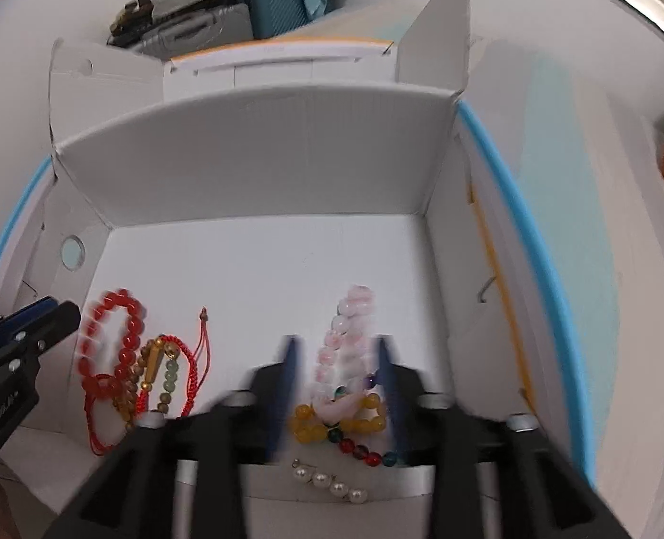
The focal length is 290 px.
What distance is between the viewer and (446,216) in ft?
0.631

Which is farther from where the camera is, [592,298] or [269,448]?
[592,298]

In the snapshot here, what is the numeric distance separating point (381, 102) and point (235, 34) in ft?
2.662

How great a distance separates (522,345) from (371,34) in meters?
0.857

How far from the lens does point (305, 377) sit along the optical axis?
0.181 metres

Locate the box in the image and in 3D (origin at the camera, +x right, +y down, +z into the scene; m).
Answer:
(257,163), at (-0.055, -0.078, 0.202)

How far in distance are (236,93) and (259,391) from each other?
0.553 ft

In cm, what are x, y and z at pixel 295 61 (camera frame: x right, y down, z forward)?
(-5.1, -28.1, 32.3)

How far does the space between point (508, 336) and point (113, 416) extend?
0.877ft

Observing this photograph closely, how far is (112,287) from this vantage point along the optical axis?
219 millimetres

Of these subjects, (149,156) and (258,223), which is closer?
(149,156)

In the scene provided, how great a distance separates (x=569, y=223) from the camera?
9.89 inches

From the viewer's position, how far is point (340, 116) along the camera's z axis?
17.1cm

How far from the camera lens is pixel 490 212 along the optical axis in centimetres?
12.7

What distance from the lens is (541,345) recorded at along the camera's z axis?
8.7 cm

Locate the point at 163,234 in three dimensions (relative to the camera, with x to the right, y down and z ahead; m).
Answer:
(-0.161, -0.034, 0.246)

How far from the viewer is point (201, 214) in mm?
246

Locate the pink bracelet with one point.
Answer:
(340, 344)
